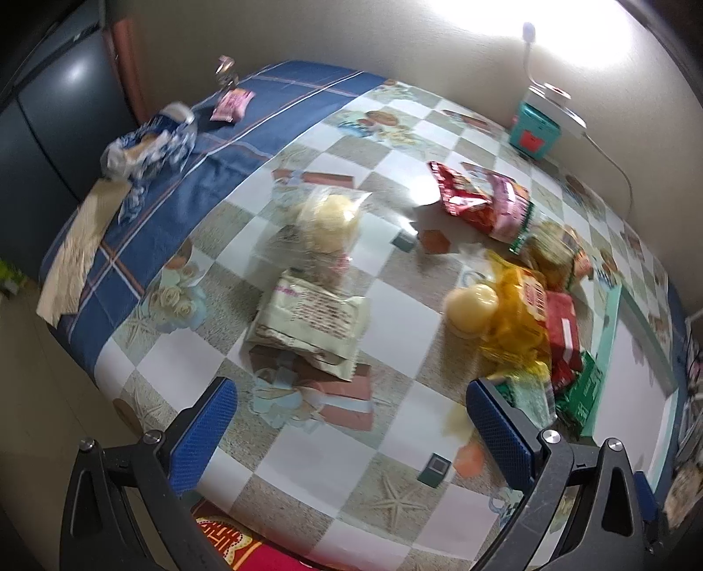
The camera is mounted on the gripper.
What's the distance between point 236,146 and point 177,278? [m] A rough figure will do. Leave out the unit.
0.20
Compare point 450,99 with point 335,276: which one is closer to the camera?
point 335,276
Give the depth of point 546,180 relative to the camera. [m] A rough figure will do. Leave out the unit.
0.33
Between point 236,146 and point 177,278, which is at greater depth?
point 236,146
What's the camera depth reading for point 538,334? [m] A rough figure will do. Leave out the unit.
0.17
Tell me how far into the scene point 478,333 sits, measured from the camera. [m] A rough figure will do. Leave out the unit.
0.21
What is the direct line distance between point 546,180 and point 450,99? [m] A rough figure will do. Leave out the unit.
0.25
